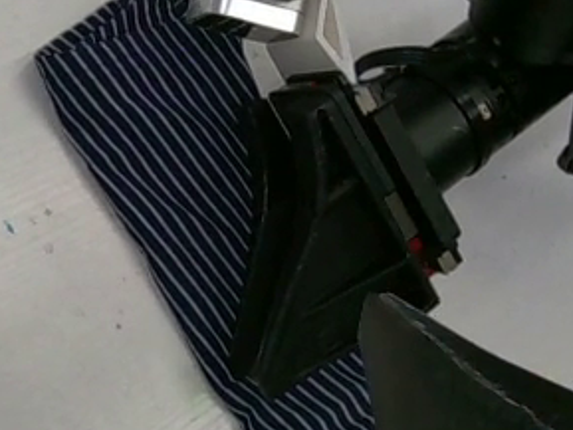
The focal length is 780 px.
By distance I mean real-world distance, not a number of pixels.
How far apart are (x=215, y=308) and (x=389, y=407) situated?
8.86 inches

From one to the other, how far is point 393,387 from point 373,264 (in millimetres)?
195

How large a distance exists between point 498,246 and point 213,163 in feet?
0.606

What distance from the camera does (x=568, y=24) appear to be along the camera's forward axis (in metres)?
0.301

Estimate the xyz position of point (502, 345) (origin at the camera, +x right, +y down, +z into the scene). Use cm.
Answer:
(11.6, 7.1, 44.6)

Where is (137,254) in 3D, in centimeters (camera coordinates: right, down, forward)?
(-6.8, 1.8, 34.8)

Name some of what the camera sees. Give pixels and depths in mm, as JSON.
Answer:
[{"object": "underwear", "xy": [145, 107], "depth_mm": 356}]

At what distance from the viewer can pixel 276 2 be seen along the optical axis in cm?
30.9

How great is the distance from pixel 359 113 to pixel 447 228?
59 mm

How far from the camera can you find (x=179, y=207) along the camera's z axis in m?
0.355

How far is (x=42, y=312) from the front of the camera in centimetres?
32.0

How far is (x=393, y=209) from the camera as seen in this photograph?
314 millimetres

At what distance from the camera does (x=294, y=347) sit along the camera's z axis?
12.81 inches

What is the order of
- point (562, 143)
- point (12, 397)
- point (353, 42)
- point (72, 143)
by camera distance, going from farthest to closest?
1. point (562, 143)
2. point (353, 42)
3. point (72, 143)
4. point (12, 397)

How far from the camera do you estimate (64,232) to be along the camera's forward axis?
0.332 meters

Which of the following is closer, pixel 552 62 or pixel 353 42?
pixel 552 62

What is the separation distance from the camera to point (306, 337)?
32.6 cm

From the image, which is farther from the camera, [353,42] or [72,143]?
[353,42]
